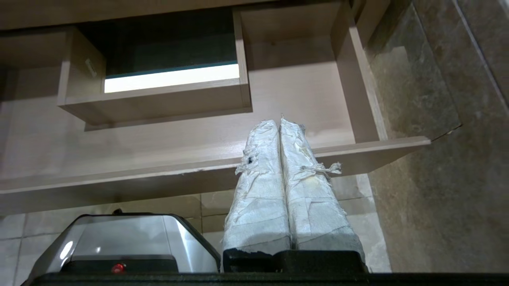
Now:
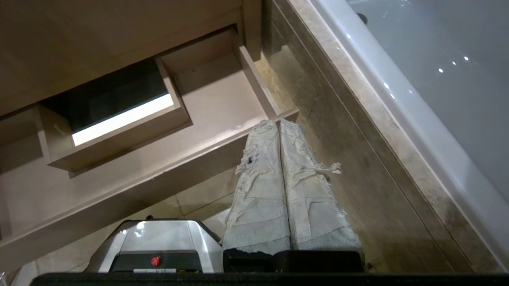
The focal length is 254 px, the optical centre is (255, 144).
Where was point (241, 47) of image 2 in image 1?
[351, 29]
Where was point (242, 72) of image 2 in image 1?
[335, 64]
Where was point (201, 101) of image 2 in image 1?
[272, 85]
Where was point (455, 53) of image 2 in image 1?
out of view
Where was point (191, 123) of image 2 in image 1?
[250, 109]
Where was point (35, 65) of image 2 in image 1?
out of view
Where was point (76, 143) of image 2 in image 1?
[105, 91]
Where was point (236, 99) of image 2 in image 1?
[317, 97]
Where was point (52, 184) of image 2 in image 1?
[62, 131]
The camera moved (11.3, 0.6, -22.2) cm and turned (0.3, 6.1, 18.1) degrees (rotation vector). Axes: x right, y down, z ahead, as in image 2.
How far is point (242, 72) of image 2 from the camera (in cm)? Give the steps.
Match in image 1: (335, 64)
Lens distortion: small
With the camera's turn undone = (335, 64) rotated by (-0.3, -6.1, -18.1) degrees = (279, 51)
Disparity in x = 279 - 242 = 37 px
Pixels from centre = 279 - 255 = 24 px
Depth = (focal length * move right - pixels from centre * move ahead) / disparity = (254 * 11.3 - 24 * (-22.2)) / 37 = (2870.2 - (-532.8)) / 37 = 3403 / 37 = 92.0 cm
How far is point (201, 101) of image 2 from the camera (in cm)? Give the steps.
Match in image 1: (272, 85)
Lens distortion: small
With the camera's turn undone = (272, 85) rotated by (-0.3, -6.1, -18.1) degrees = (226, 88)
Disparity in x = 226 - 201 = 25 px
Pixels from centre = 226 - 255 = -29 px
Depth = (focal length * move right - pixels from centre * move ahead) / disparity = (254 * 11.3 - (-29) * (-22.2)) / 25 = (2870.2 - 643.8) / 25 = 2226.4 / 25 = 89.1 cm
